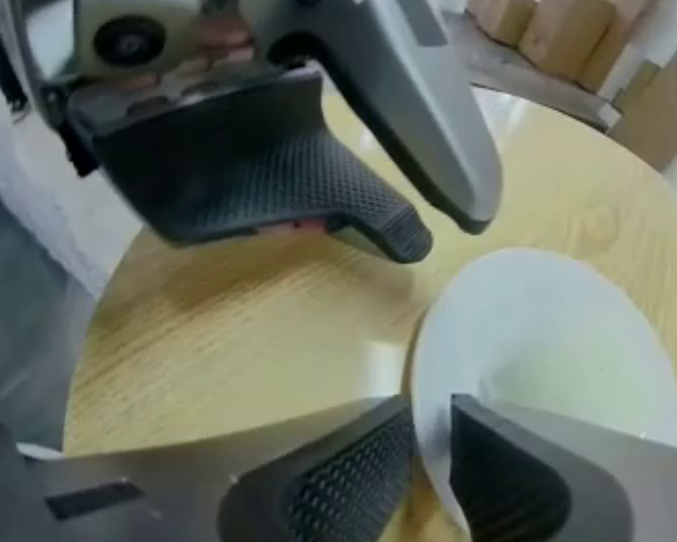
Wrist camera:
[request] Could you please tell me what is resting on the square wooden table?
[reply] The table is actually round, and a white dish is resting on it.
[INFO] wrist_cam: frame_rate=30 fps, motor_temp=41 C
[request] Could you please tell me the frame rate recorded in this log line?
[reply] The recorded frame rate is 30 fps.
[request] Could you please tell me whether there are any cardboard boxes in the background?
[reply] Yes, there appear to be some.
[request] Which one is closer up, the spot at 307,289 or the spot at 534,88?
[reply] the spot at 307,289
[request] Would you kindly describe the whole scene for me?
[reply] A round, light wood-grain table holds a white dish, with the jaws of a gripper at the bottom of the view gripping or closing around its rim. Another grey and black gripper reaches in from the top left. Brown boxes can be seen on the floor in the background.
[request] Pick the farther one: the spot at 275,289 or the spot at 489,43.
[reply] the spot at 489,43
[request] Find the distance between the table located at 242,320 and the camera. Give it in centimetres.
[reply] 12.6 centimetres
